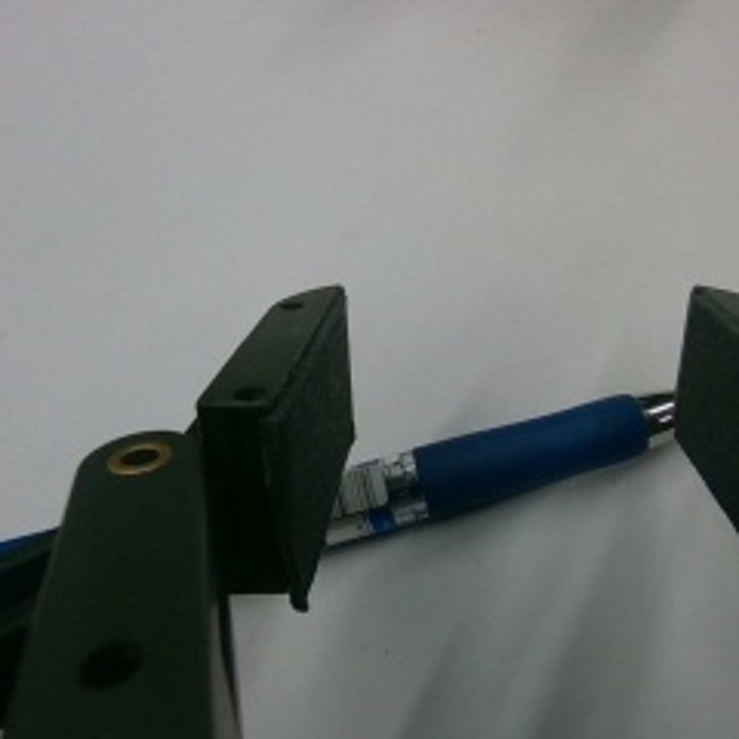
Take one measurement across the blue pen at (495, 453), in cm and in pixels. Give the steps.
True size ≈ 1.2 cm
Edge pixels: (489, 428), (507, 496)
Apparent size = √((507 - 489)² + (496 - 428)²) = 70 px
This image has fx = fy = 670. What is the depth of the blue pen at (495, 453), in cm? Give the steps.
Depth = focal length · true size / apparent size = 670 · 1.2 / 70 = 11.5 cm
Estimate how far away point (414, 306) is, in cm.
14.1
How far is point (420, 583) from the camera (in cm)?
11.0
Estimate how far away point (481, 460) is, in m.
0.112
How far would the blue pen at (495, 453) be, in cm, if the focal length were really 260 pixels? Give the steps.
Depth = focal length · true size / apparent size = 260 · 1.2 / 70 = 4.5 cm
